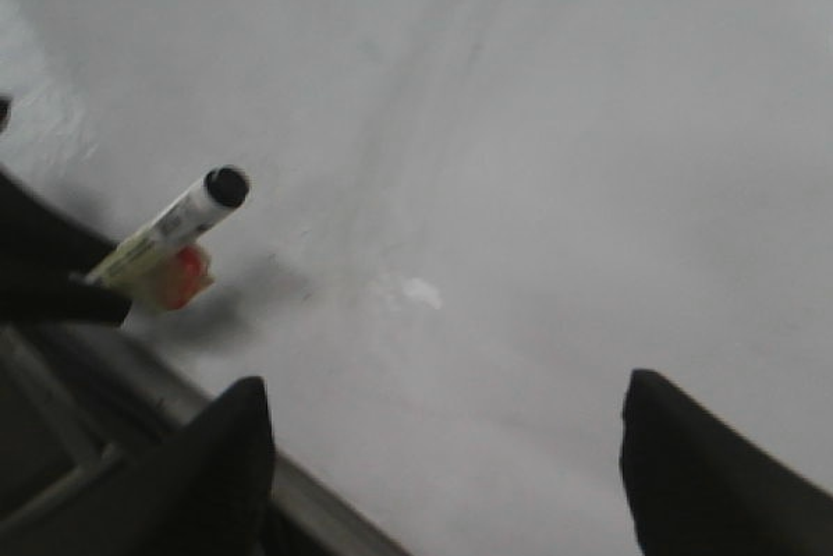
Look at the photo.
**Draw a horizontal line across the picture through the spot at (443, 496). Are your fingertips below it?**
no

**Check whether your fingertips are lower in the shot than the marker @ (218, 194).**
yes

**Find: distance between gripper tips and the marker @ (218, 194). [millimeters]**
169 mm

